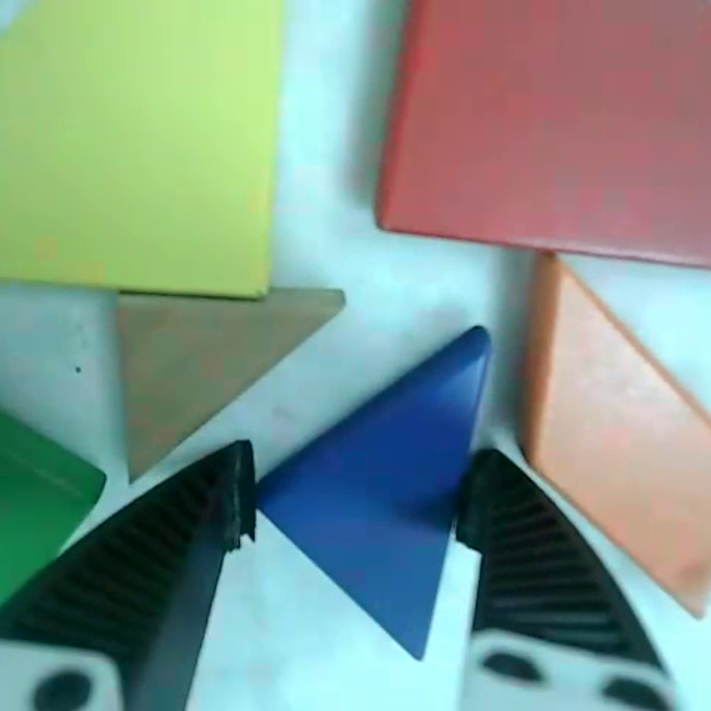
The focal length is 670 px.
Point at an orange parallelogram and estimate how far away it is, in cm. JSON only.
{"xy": [627, 430], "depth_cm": 10.4}
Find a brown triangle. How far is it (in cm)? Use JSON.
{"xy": [199, 363], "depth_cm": 10.5}
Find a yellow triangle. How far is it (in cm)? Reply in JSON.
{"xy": [110, 148], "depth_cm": 9.1}
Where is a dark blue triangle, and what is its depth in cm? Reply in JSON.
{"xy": [382, 491], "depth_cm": 11.6}
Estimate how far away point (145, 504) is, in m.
0.102
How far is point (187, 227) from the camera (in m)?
0.095
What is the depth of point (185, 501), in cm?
10.5
